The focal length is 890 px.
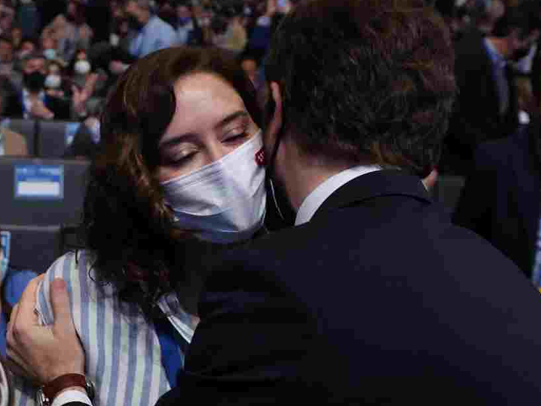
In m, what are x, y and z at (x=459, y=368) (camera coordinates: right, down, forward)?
(0.24, 0.21, 1.12)

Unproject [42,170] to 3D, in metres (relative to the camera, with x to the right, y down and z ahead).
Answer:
(-1.44, -0.20, 5.63)

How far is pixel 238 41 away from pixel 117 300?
1195 centimetres

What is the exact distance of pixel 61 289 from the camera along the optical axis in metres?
1.46

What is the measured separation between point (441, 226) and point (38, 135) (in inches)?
254

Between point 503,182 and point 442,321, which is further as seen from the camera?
point 503,182

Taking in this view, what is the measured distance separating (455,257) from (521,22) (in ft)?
40.8

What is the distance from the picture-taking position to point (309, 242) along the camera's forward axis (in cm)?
118

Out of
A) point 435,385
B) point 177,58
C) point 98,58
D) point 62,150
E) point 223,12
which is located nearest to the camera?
point 435,385

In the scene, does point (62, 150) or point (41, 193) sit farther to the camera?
point (62, 150)

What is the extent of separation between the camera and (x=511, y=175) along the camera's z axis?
3.20 metres

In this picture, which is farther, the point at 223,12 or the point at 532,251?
the point at 223,12

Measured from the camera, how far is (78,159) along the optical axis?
5.78 meters

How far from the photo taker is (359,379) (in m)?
1.08

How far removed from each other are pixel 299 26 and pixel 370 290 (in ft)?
1.59

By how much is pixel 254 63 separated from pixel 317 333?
747cm

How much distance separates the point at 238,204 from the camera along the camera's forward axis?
5.37 ft

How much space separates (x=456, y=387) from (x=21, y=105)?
7798 millimetres

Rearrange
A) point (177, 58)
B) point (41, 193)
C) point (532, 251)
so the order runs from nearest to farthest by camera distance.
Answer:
point (177, 58), point (532, 251), point (41, 193)

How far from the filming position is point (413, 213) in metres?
1.27

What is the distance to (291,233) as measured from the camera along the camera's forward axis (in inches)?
47.5

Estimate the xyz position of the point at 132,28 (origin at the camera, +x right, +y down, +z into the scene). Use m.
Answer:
(-1.93, -2.43, 12.39)

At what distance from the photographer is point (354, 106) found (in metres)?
1.35
